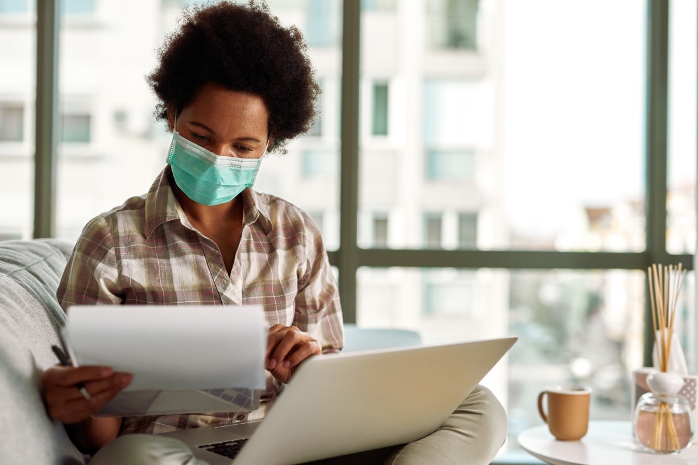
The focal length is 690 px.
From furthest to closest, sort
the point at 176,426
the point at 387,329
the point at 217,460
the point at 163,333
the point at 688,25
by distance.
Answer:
the point at 688,25, the point at 387,329, the point at 176,426, the point at 217,460, the point at 163,333

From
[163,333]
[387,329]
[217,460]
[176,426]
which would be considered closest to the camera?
[163,333]

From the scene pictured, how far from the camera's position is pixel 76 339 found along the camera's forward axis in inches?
33.9

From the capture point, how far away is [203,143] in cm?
135

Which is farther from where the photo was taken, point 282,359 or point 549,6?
point 549,6

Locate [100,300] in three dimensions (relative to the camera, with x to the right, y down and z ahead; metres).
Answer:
(-0.44, 0.12, 1.23)

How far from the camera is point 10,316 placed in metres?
1.08

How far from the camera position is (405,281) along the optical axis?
2.52 meters

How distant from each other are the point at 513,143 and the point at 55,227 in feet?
5.58

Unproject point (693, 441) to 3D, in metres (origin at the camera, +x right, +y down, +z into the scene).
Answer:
(0.83, 0.51, 1.68)

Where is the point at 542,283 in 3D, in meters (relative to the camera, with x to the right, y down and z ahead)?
(0.70, 0.18, 2.49)

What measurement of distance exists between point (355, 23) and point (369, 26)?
9 cm

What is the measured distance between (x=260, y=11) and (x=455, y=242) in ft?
4.15

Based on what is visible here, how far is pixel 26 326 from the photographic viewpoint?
1105 mm

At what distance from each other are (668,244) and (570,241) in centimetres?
32

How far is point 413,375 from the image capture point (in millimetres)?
1021

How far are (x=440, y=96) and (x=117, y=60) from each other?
1185mm

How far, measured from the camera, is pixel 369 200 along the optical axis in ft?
8.28

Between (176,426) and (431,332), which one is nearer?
(176,426)

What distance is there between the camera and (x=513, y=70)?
99.3 inches

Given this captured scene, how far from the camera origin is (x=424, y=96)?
2527mm

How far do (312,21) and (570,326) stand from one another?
145cm
